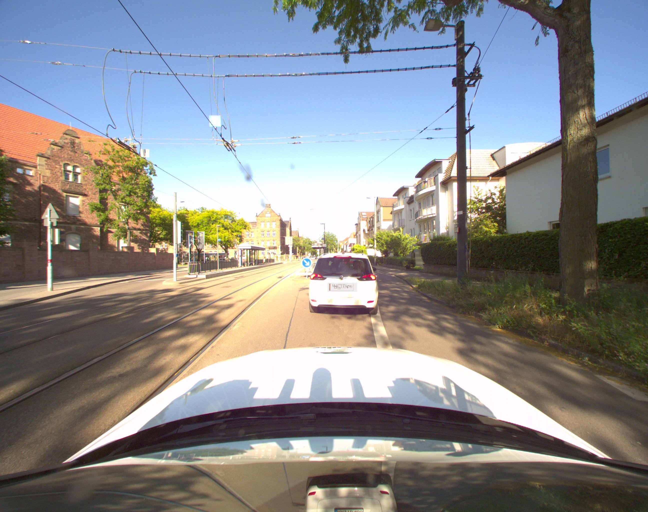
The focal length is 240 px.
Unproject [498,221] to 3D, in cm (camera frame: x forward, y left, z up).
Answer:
(1844, -1292, 247)

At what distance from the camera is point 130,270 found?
82.2 feet

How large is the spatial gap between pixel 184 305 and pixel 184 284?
25.0 ft

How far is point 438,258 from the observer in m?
16.7

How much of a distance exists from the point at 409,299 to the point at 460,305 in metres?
1.98

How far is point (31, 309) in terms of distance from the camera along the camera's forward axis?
7889 mm

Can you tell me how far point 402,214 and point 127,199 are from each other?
3647cm

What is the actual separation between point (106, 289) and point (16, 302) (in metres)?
4.13

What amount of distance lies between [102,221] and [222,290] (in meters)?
35.1

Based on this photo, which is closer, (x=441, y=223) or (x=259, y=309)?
(x=259, y=309)

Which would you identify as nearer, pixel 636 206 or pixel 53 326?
pixel 53 326

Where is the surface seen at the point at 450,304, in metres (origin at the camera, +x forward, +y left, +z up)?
(7.15, -3.60, -1.46)

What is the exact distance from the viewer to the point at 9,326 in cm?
589

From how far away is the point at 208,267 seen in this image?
903 inches

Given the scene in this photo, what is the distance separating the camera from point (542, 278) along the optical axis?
199 inches

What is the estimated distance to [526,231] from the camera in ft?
32.1

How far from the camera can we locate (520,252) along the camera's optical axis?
976 cm

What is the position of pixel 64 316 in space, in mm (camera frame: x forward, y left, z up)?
(6831, 7426, -1722)

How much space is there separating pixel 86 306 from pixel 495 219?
22.2 m

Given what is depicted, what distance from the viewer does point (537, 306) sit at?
5.04 m

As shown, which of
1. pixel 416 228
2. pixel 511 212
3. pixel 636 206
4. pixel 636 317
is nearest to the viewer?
pixel 636 317

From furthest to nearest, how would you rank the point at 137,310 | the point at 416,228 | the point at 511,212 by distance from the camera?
the point at 416,228 → the point at 511,212 → the point at 137,310

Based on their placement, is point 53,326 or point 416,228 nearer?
point 53,326
